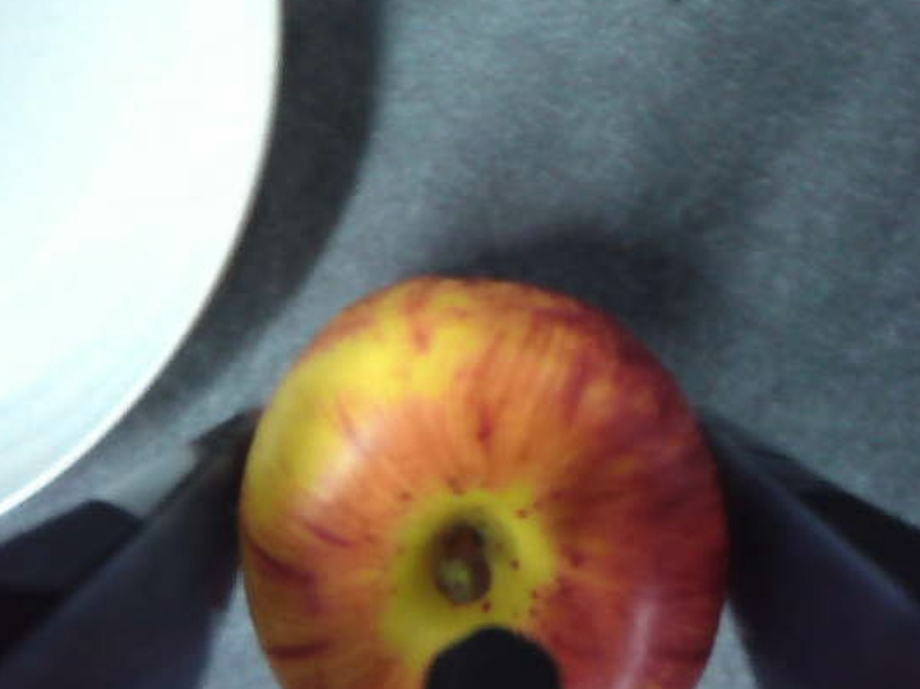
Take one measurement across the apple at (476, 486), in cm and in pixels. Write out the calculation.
Physical size ≈ 6.2 cm
Endpoints: (243, 486), (717, 486)
Size in pixels = 717 − 243 = 474 px
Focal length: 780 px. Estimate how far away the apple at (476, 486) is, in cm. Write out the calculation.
Distance from the camera = focal length × physical size ÷ size in pixels = 780 × 6.2 ÷ 474 = 10.2 cm
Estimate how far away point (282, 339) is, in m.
0.165
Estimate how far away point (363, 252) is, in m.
0.163
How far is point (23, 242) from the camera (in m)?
0.165
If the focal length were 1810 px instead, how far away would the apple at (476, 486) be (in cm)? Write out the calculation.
Distance from the camera = focal length × physical size ÷ size in pixels = 1810 × 6.2 ÷ 474 = 23.7 cm
